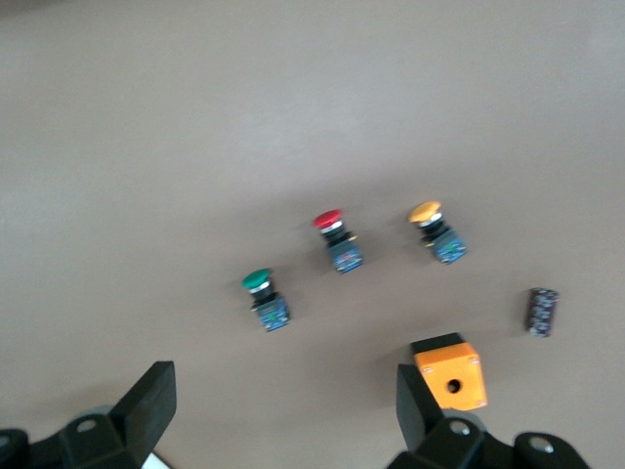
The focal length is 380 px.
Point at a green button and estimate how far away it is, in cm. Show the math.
Pixel: (257, 277)
Endpoints: (244, 286), (269, 270)
Apparent size = √((269 − 244)² + (286 − 270)²) = 30 px
Actual size ≈ 4.0 cm
Distance from the camera = focal length × actual size / apparent size = 380 × 4.0 / 30 = 50.7 cm
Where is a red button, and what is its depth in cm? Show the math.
Pixel: (330, 217)
Endpoints: (314, 225), (341, 212)
Apparent size = √((341 − 314)² + (225 − 212)²) = 30 px
Actual size ≈ 3.7 cm
Distance from the camera = focal length × actual size / apparent size = 380 × 3.7 / 30 = 46.9 cm
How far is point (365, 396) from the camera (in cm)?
55.9
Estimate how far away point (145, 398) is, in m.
0.122
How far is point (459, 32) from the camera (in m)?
0.452
